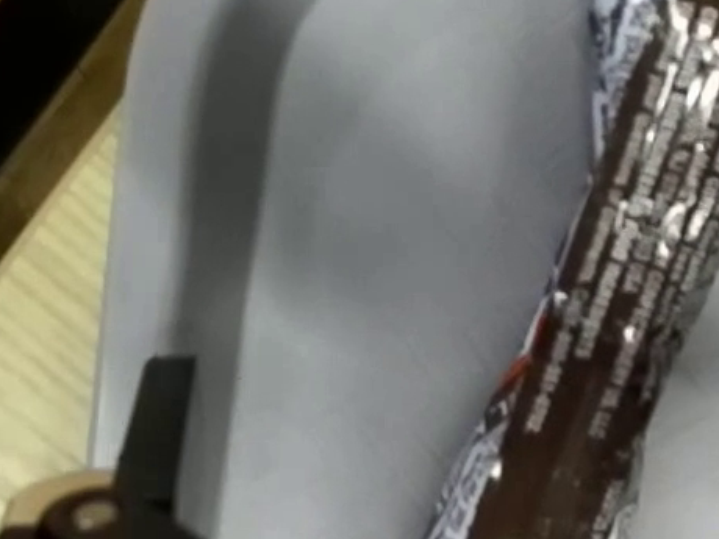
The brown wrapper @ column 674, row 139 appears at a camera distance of 0.14 metres.
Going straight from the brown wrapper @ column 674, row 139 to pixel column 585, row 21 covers 0.04 metres.
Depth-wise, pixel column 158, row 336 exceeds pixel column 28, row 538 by 0.06 metres.
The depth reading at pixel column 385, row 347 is 0.19 metres.
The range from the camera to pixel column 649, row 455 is 0.19 metres.
